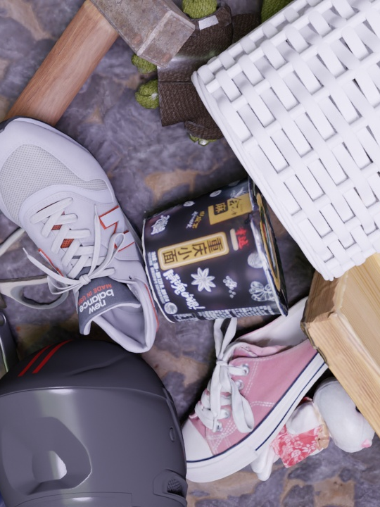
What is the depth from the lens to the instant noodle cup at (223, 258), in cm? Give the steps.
Edges: (247, 177), (280, 314)
Real span across the line of sight ≈ 13.2 cm
Span in pixels = sqrt((280 - 247)^2 + (314 - 177)^2) = 141 px
Focal length ≈ 650 px
Depth = focal length * real span / span in pixels = 650 * 13.2 / 141 = 60.9 cm
